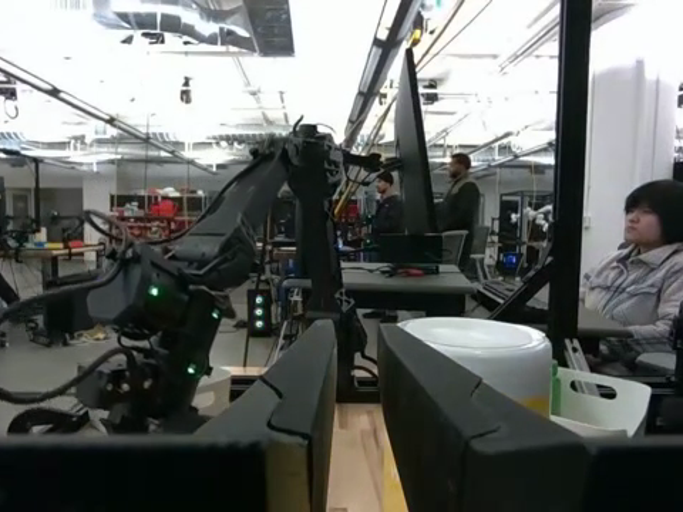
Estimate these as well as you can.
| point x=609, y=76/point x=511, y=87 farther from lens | point x=511, y=87 |
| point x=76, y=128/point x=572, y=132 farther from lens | point x=76, y=128 |
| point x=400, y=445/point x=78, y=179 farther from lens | point x=78, y=179 |
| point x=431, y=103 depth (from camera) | 4.2 m |
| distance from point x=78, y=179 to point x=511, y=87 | 4.1 m |
